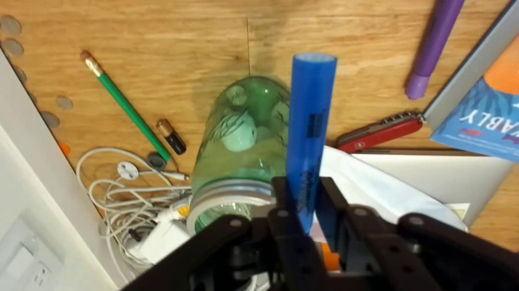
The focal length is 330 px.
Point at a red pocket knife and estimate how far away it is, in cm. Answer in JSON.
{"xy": [403, 123], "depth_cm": 34.4}
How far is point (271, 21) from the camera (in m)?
0.298
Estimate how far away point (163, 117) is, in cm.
38.7
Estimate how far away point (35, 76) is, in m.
0.365
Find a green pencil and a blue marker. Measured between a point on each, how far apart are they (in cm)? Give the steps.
Green pencil: at (88, 59), depth ≈ 33.6 cm
Blue marker: at (313, 64), depth ≈ 12.7 cm
Gap across the image ≈ 19.7 cm
Depth gap = 33.6 − 12.7 = 20.9 cm
Straight-line distance = √(gap across the image² + depth gap²) = √(19.7² + 20.9²) = 28.7 cm
